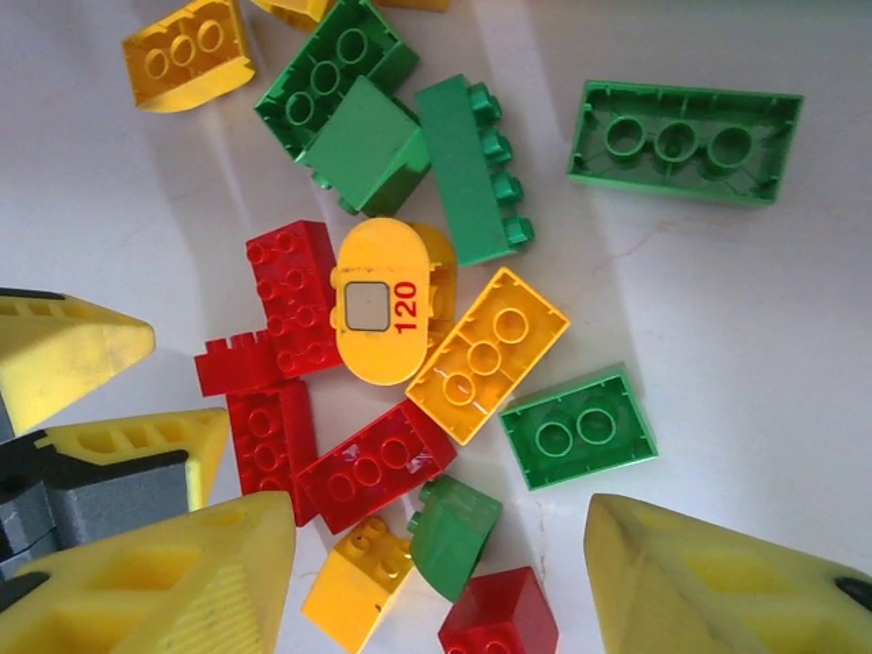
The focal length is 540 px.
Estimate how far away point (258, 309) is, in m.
0.260
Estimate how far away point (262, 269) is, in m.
0.234
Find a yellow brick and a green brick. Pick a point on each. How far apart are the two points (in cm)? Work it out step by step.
Yellow brick: pixel (361, 578), depth ≈ 21.9 cm
Green brick: pixel (710, 143), depth ≈ 16.5 cm
Gap across the image ≈ 19.8 cm
Depth gap = 21.9 - 16.5 = 5.4 cm
Straight-line distance = sqrt(gap across the image^2 + depth gap^2) = sqrt(19.8^2 + 5.4^2) = 20.5 cm
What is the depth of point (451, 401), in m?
0.206
